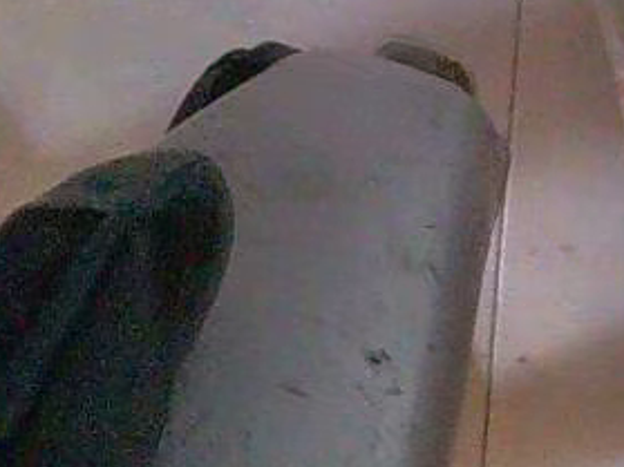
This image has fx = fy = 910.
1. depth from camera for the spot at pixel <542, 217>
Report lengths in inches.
Around 21.0 in.
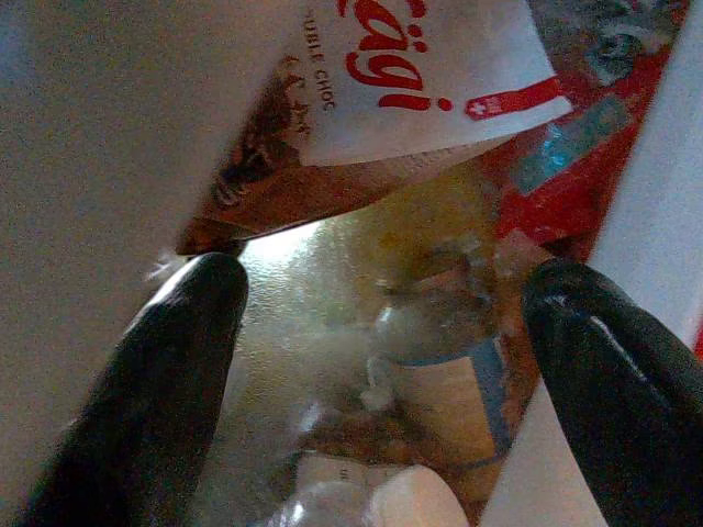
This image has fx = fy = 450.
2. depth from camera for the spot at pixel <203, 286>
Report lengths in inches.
Around 3.3 in.
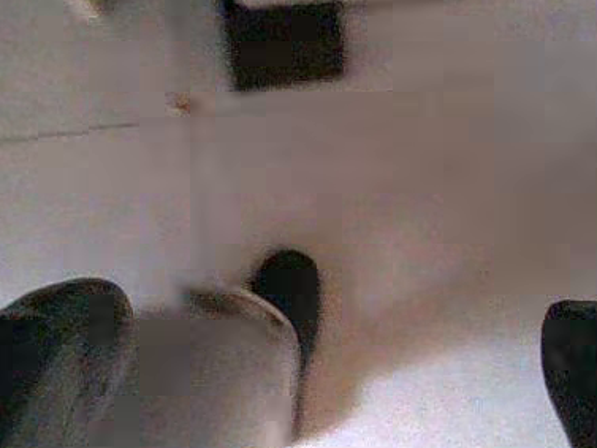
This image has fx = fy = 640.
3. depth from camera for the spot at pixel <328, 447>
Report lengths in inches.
Around 24.2 in.
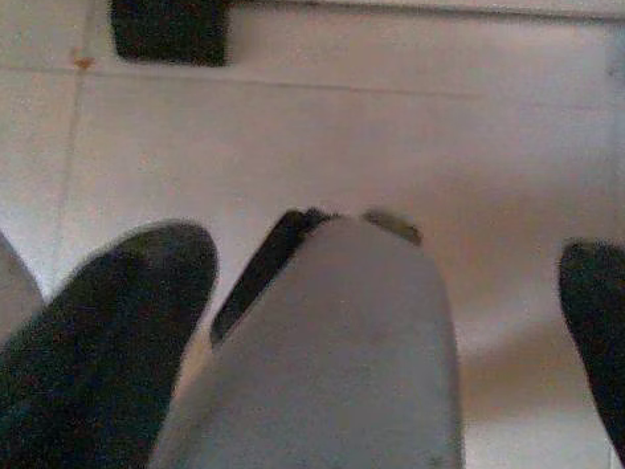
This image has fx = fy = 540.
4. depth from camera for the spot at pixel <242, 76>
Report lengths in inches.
Around 21.5 in.
